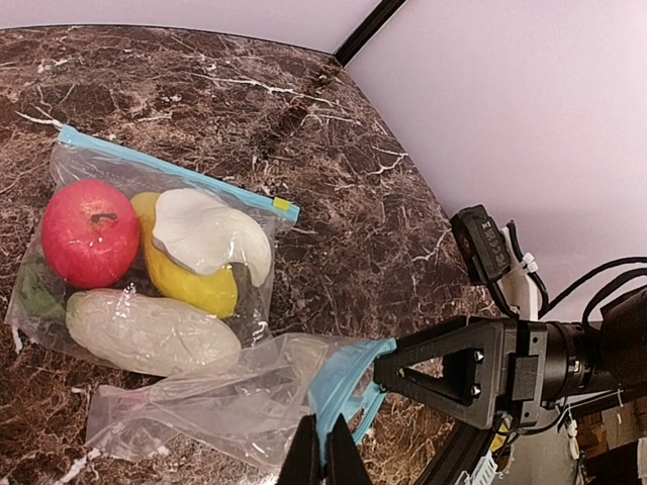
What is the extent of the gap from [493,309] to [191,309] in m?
0.571

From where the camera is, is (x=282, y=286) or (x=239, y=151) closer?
(x=282, y=286)

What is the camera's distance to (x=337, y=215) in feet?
1.466

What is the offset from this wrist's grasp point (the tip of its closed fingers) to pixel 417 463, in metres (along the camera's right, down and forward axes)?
(0.114, 0.195, 0.236)

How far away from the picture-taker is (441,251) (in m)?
0.565

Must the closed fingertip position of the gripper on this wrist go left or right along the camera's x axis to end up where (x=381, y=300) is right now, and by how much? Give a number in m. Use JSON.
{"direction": "right", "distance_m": 0.080}

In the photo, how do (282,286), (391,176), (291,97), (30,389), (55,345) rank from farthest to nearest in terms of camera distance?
1. (391,176)
2. (291,97)
3. (282,286)
4. (55,345)
5. (30,389)

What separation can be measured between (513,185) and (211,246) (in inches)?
24.15

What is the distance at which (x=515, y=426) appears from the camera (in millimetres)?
159

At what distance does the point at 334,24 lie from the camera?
2.201 ft

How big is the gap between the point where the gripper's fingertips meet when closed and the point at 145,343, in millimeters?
146

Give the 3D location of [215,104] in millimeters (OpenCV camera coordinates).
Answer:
(-128, -180, 413)

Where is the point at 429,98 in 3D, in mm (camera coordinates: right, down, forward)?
(250, -317, 685)

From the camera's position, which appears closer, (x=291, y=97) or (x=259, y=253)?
(x=259, y=253)

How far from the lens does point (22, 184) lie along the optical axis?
0.225 metres

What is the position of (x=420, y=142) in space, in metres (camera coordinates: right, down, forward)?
(0.235, -0.225, 0.728)

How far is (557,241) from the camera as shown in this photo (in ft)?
1.861

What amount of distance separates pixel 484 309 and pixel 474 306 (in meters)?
0.037

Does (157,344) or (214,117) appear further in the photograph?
(214,117)

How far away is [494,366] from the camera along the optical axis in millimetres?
170

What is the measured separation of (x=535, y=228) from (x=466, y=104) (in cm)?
28.9

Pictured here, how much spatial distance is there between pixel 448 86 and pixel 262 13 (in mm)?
406

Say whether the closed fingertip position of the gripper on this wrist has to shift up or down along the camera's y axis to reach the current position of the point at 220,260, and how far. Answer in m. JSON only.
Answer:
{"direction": "up", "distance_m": 0.043}

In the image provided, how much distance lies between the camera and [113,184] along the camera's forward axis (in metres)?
0.234

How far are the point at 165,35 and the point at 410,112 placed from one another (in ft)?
1.750

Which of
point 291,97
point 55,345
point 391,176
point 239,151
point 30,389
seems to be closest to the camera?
point 30,389

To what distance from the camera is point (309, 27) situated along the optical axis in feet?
2.112
